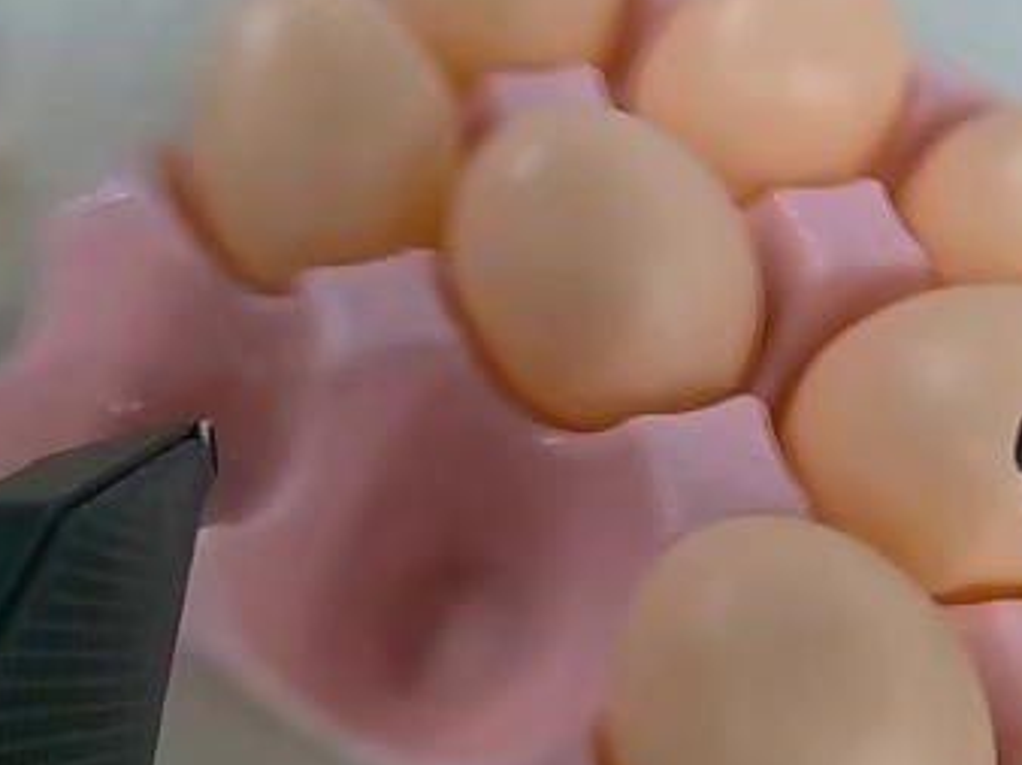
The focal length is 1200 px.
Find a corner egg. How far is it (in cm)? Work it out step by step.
Pixel: (603, 270)
Edges: (459, 293), (746, 232)
Size in the image = sqrt((746 - 459)**2 + (293 - 232)**2) = 293 px
Physical size ~ 3.6 cm
Distance = focal length * physical size / size in the image = 1200 * 3.6 / 293 = 14.7 cm
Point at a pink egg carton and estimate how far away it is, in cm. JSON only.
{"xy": [421, 557], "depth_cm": 13.7}
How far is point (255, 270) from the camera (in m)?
0.150
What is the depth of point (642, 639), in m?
0.117
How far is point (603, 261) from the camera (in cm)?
14.1
